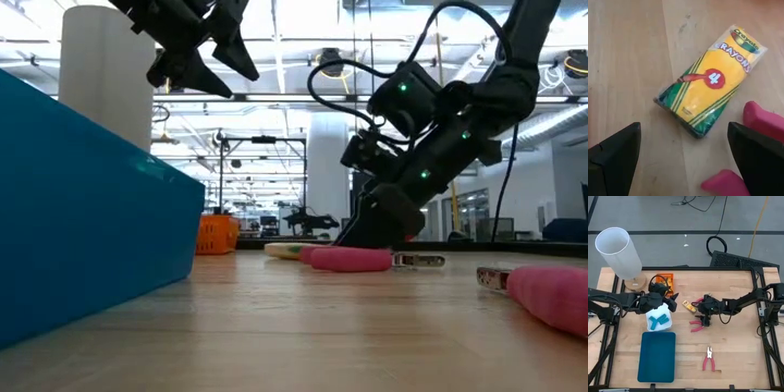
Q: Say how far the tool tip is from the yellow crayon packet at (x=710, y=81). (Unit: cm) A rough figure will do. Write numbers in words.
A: Three centimetres.
